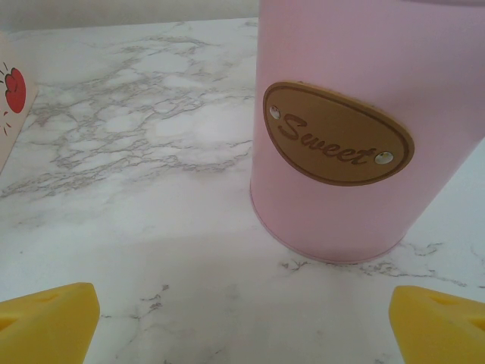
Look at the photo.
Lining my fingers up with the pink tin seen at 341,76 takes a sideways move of 29 mm right.
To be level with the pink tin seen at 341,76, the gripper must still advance 25 mm.
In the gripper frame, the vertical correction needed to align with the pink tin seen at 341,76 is 64 mm up.
